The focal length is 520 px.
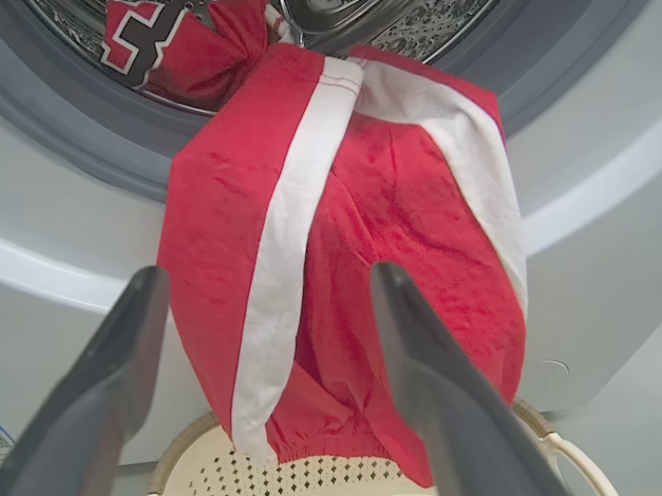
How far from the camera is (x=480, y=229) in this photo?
0.233 m

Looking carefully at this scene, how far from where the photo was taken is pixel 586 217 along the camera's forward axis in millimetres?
279

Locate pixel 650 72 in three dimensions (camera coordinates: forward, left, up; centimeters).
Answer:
(23.8, -13.9, 7.7)

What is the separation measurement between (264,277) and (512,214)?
112 millimetres

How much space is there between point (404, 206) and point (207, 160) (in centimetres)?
8.4

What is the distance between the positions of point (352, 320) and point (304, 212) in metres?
0.060

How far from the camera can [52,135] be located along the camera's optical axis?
0.689ft

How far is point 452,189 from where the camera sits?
0.226 metres

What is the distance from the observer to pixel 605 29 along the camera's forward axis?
230 millimetres

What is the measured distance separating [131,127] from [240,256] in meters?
0.094

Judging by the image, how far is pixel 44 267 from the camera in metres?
0.259

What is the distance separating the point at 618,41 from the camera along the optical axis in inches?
9.06

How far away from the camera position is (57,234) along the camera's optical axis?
25.1cm

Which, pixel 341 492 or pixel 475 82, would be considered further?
pixel 341 492

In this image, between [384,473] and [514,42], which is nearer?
[514,42]

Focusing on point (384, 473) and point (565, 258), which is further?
point (384, 473)

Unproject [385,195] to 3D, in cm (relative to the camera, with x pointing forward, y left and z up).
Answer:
(21.8, -2.2, 2.2)

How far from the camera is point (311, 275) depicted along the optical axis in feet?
0.720

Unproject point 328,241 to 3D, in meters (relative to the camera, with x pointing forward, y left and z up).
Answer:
(0.211, 0.001, 0.003)

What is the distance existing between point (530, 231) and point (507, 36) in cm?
10.1

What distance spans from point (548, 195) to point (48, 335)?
0.284m
